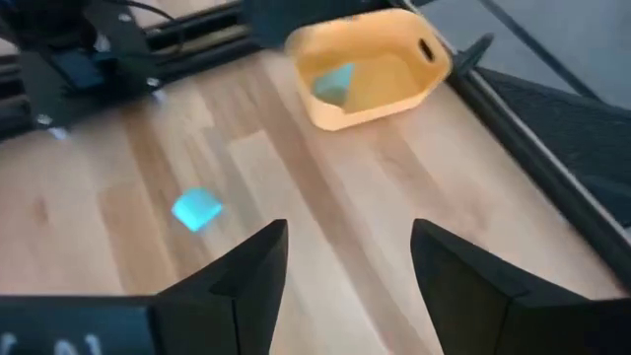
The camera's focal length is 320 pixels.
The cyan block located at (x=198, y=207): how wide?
The cyan block located at (x=198, y=207) measures 1.4 in across.
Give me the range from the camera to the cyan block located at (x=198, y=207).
Relative to the camera, the cyan block located at (x=198, y=207) sits at a depth of 11.7 in.
